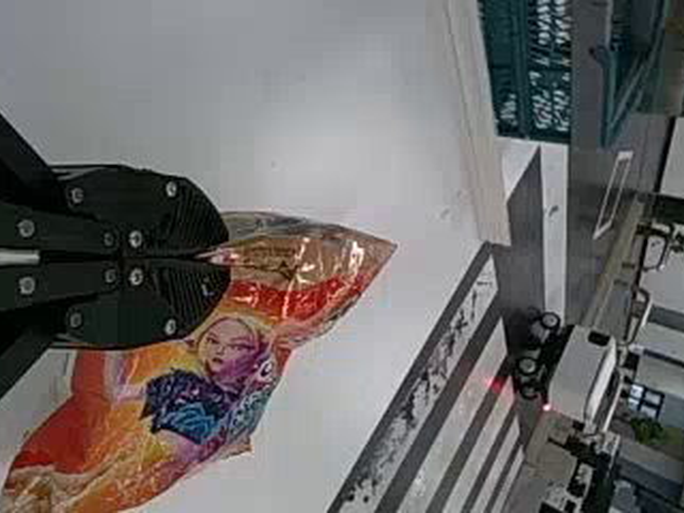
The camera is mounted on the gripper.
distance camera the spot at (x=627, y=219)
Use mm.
7020
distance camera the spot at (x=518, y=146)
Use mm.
712
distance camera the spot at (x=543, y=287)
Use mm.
4179
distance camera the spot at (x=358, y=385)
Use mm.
526
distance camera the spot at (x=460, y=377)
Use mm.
3059
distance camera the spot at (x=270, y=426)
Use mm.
422
